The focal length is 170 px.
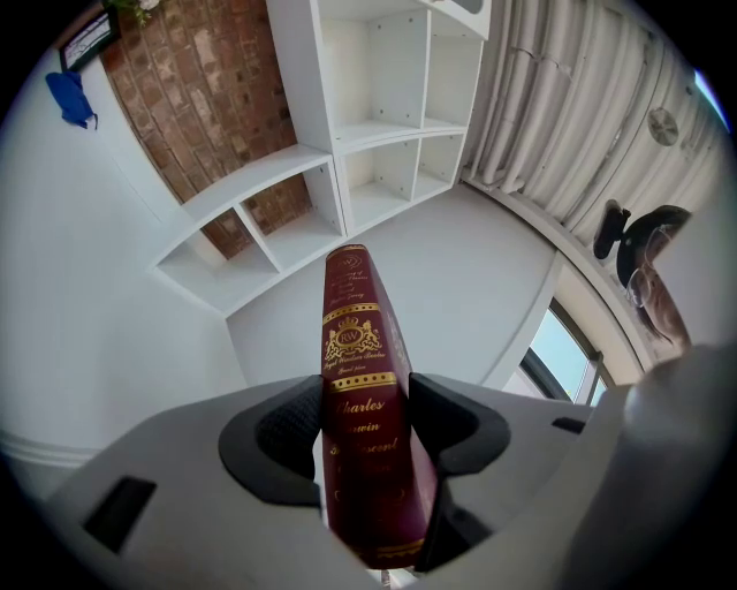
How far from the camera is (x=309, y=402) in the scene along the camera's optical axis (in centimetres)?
7.2

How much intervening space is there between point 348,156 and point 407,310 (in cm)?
69.7

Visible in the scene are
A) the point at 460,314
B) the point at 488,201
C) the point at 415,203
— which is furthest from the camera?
the point at 488,201

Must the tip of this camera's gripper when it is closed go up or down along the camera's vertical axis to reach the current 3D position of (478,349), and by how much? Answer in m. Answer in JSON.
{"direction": "down", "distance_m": 0.203}

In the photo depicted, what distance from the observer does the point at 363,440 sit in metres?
0.066

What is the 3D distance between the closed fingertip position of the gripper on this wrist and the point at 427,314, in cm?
72.0

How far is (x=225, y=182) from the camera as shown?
33.9cm

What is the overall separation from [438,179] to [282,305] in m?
1.006

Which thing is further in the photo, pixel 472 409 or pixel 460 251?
pixel 460 251

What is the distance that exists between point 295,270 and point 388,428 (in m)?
0.537

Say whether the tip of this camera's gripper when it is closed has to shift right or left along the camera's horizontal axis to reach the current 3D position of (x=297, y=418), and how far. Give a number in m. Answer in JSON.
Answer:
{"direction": "left", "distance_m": 0.038}

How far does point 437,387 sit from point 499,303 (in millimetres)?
967

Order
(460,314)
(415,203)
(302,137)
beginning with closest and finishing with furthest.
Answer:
1. (302,137)
2. (415,203)
3. (460,314)

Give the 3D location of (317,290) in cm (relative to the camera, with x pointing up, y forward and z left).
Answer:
(0.7, 85.8, 25.0)

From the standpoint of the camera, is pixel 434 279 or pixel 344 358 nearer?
pixel 344 358

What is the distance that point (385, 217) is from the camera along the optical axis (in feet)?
2.035

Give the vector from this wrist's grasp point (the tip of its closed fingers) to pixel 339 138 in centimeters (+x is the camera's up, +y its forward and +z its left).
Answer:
(44.4, 24.7, 7.9)

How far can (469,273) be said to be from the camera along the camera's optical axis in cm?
87.3

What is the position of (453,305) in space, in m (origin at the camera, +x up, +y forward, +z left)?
(-0.066, 0.788, -0.413)

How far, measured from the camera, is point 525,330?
695 mm

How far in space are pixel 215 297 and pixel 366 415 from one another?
60.9cm

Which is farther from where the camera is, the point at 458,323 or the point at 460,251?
the point at 460,251

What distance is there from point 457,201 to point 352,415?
156.6cm

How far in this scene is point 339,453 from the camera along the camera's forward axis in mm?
65

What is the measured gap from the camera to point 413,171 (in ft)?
1.768

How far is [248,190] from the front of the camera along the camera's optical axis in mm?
289

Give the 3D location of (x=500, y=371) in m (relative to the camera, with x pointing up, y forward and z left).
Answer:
(-0.349, 0.619, -0.584)
